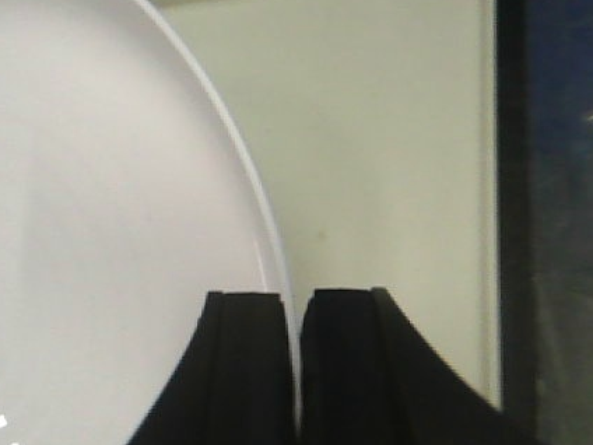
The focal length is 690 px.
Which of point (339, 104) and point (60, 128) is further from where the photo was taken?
point (339, 104)

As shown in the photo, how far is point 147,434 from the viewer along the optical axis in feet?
0.27

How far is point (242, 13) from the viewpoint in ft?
1.11

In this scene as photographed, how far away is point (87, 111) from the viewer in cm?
14.9

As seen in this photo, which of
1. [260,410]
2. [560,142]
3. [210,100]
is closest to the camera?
[260,410]

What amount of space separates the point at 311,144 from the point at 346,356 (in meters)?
0.20

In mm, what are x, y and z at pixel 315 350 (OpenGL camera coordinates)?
(3, -18, -97)

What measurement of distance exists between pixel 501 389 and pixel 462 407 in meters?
0.15

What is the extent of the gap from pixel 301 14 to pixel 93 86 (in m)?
0.19

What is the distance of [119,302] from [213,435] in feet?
0.25

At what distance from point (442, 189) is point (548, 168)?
0.04 m

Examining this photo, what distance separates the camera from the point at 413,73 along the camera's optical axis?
11.21 inches

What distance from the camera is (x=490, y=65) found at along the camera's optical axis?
0.27 metres

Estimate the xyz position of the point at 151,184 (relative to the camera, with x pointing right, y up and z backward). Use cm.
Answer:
(-3.1, 0.8, -14.6)

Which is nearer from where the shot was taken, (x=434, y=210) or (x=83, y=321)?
(x=83, y=321)

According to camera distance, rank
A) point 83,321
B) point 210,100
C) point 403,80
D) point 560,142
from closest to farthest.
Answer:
1. point 210,100
2. point 83,321
3. point 560,142
4. point 403,80

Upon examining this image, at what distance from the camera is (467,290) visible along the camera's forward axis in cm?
24.0

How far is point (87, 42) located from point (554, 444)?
175mm

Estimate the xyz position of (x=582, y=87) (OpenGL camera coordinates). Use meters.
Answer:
(0.107, 0.051, -0.256)

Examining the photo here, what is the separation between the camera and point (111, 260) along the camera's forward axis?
0.15 metres

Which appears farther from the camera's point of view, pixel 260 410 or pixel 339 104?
pixel 339 104

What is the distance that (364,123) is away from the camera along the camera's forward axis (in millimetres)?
283

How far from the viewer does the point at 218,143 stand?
0.14 m
